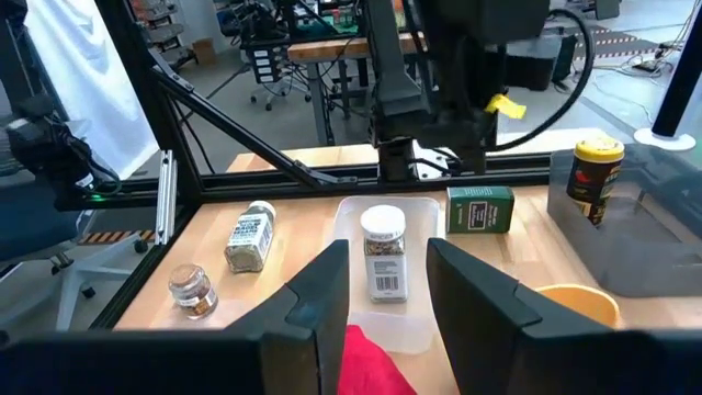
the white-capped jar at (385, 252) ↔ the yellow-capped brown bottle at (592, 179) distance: 10.9 inches
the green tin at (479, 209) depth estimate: 18.4 inches
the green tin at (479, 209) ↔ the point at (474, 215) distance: 0.5 inches
